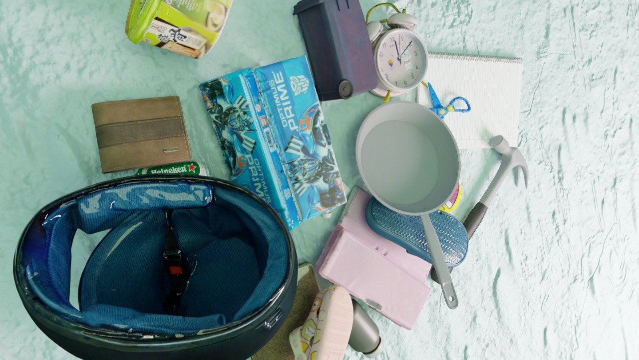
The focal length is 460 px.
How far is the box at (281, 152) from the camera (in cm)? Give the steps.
Opposite edges: (247, 68), (296, 226)
True size ≈ 24.7 cm
Size in the image = √((296 − 247)² + (226 − 68)²) = 165 px
Depth = focal length × true size / size in the image = 460 × 24.7 / 165 = 68.9 cm
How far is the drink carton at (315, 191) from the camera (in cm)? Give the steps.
Opposite edges: (297, 198), (343, 185)
True size ≈ 8.1 cm
Size in the image = √((343 − 297)² + (198 − 185)²) = 48 px
Depth = focal length × true size / size in the image = 460 × 8.1 / 48 = 77.6 cm
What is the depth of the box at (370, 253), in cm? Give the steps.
Opposite edges: (332, 231), (430, 291)
True size ≈ 20.4 cm
Size in the image = √((430 − 332)² + (291 − 231)²) = 115 px
Depth = focal length × true size / size in the image = 460 × 20.4 / 115 = 81.6 cm
